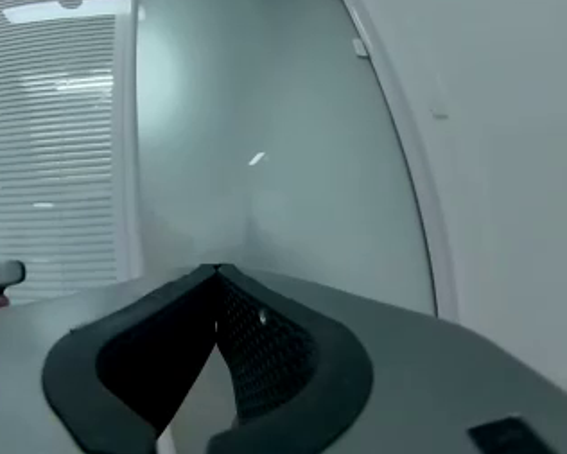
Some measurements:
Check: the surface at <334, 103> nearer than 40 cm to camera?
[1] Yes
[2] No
2
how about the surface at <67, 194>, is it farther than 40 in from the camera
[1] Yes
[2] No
2
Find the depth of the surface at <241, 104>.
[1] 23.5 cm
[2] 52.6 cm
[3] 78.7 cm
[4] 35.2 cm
3
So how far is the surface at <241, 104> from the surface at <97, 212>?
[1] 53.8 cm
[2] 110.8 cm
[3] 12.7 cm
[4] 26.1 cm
1
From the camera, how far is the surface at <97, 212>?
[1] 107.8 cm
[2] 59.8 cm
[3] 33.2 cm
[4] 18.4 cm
2
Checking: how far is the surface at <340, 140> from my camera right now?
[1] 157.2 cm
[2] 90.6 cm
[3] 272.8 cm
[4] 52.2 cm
2
